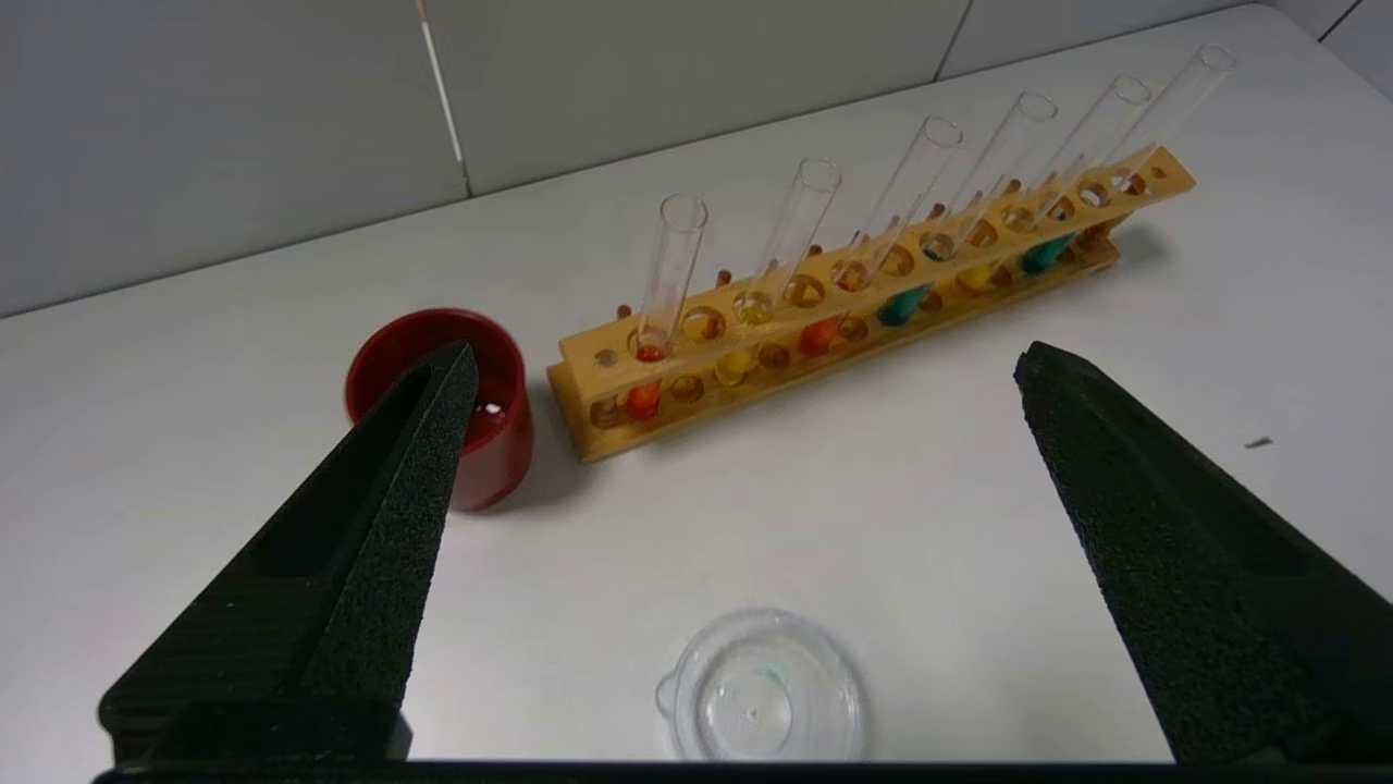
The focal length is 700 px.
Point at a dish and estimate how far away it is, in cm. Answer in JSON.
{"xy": [763, 703], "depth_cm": 35.9}
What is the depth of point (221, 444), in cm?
40.2
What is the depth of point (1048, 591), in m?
0.401
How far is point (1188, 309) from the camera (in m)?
0.509
